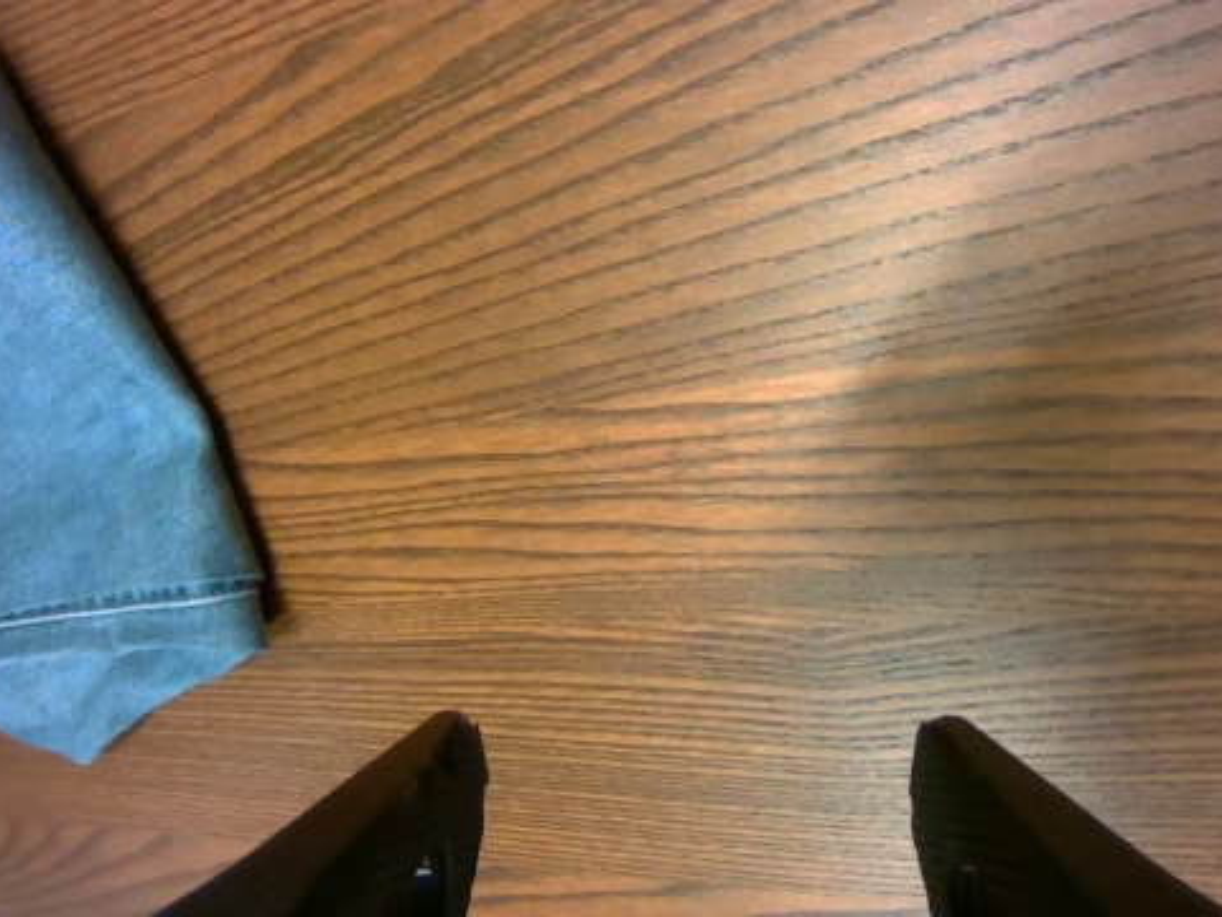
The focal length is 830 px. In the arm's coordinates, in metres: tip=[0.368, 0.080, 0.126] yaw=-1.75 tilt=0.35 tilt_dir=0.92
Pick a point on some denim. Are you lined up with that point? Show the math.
Denim: pixel (72, 559)
Spot straight below the gripper: (858, 458)
Error right in the picture ≈ -0.301 m
Error up in the picture ≈ -0.066 m
Picture right, in the arm's axes = (cos(yaw), sin(yaw)) = (cos(-1.75), sin(-1.75)) = (-0.178, -0.984)
Picture up, in the arm's axes = (-sin(yaw), cos(yaw)) = (0.984, -0.178)
Move = error right × picture right + error up × picture up = -0.301 × (-0.178, -0.984) + (-0.066) × (0.984, -0.178) = (-0.011, 0.308) m
Goal = tip + move = (0.368, 0.080) + (-0.011, 0.308) = (0.357, 0.388) m
Distance to move = √((-0.011)² + 0.308²) = 0.308 m
Lined up (within 0.02 m)? 0.308 ≥ 0.02, so no
